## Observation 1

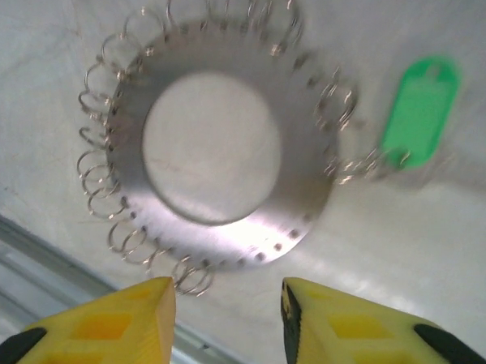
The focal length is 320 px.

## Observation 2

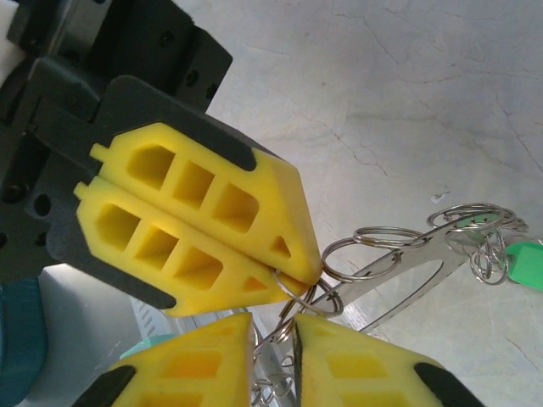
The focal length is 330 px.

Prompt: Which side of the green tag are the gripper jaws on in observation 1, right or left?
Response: Left

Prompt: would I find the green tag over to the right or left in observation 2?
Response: Right

